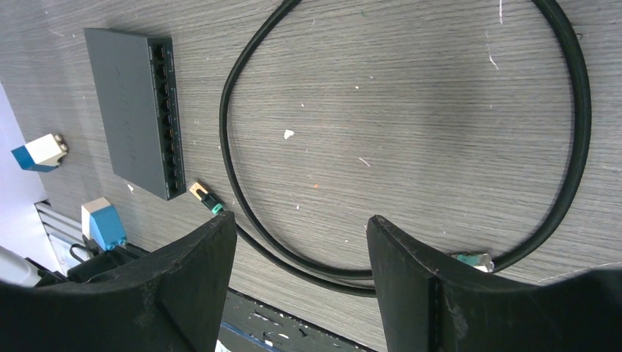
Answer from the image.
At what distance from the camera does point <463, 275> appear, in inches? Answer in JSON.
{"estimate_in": 2.8}
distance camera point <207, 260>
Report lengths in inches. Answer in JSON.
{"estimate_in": 4.2}
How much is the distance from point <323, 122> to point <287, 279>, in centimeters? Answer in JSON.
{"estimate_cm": 16.4}
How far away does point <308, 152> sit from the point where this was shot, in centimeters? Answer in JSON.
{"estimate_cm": 24.3}
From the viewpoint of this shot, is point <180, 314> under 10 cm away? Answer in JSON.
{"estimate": true}
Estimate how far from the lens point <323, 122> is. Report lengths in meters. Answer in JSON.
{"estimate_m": 0.227}
